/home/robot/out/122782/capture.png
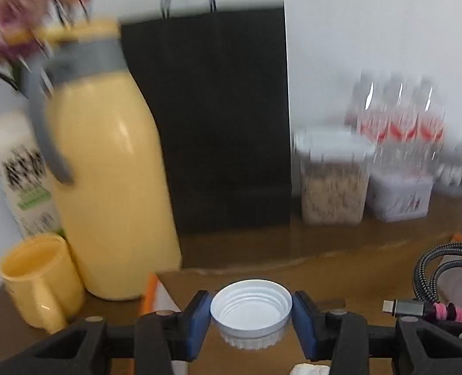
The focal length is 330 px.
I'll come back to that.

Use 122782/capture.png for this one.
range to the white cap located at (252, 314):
12.8 cm.
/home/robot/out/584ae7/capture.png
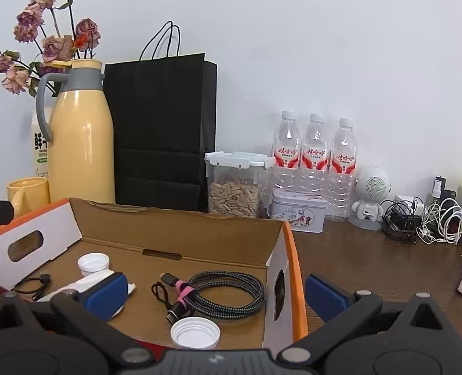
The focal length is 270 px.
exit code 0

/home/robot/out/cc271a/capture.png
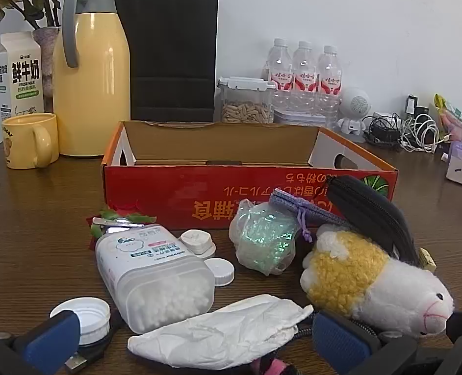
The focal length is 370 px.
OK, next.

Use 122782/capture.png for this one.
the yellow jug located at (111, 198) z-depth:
31.8 cm.
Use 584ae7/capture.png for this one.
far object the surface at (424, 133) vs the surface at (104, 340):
The surface at (424, 133).
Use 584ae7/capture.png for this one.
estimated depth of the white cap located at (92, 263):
29.3 cm.
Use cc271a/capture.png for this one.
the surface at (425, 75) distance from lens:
91.6 cm.
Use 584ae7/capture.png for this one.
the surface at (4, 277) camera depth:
22.5 cm.
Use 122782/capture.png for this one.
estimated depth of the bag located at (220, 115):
43.5 cm.
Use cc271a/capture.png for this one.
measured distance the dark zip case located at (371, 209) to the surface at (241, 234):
10.6 cm.
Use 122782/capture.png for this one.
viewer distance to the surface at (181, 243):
47.3 cm.
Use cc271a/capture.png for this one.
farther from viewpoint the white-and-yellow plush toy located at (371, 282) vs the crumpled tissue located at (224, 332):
The white-and-yellow plush toy.
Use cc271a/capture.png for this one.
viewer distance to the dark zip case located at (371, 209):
23.9 cm.
